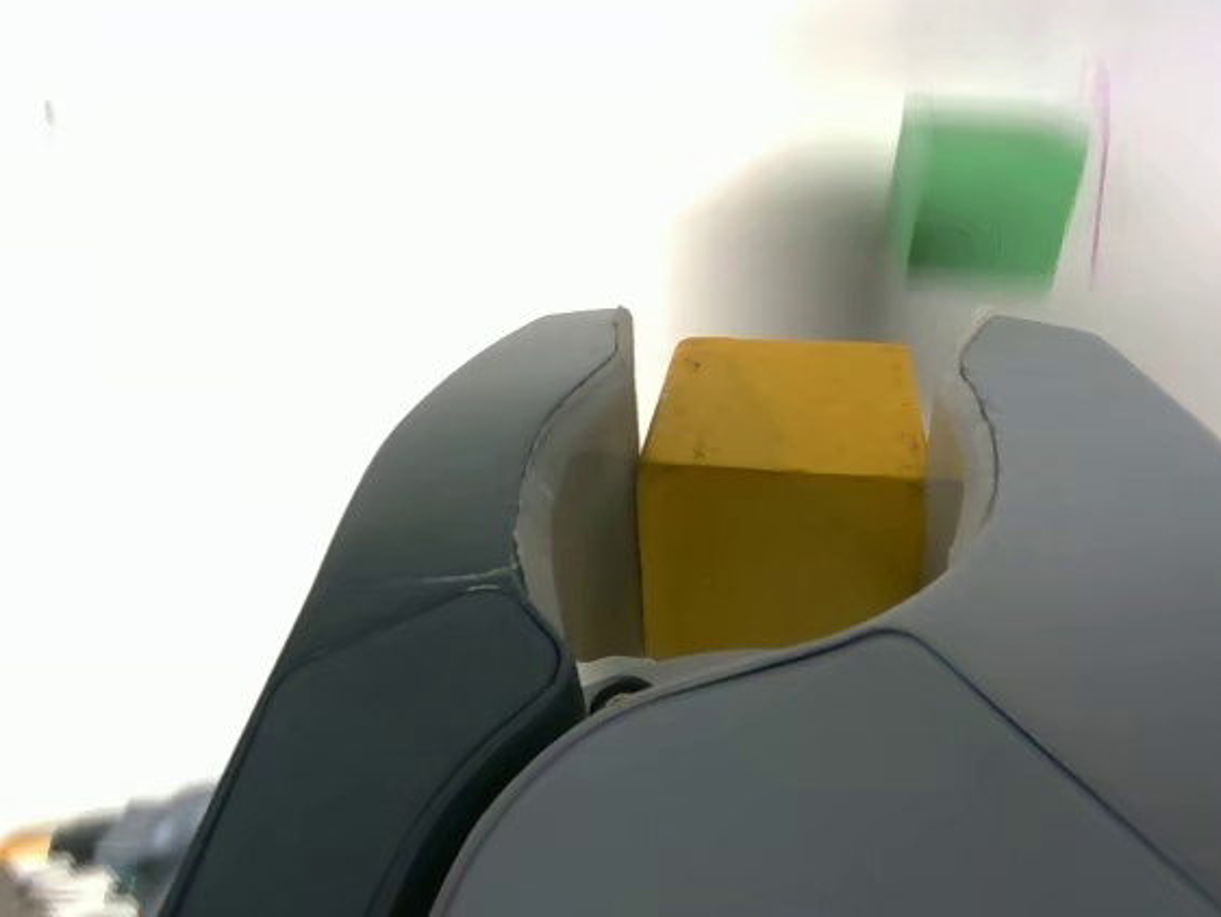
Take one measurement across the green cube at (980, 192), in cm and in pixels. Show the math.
Real span ≈ 4.7 cm
Opposite edges: (893, 183), (1075, 203)
Span in pixels = √((1075 − 893)² + (203 − 183)²) = 183 px
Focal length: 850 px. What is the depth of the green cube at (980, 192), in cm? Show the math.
Distance = focal length × real span ÷ span in pixels = 850 × 4.7 ÷ 183 = 21.8 cm
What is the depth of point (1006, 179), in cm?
21.8
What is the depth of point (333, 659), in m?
0.07
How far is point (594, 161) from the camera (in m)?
0.27
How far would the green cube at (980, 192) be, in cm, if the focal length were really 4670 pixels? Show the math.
Distance = focal length × real span ÷ span in pixels = 4670 × 4.7 ÷ 183 = 119.9 cm
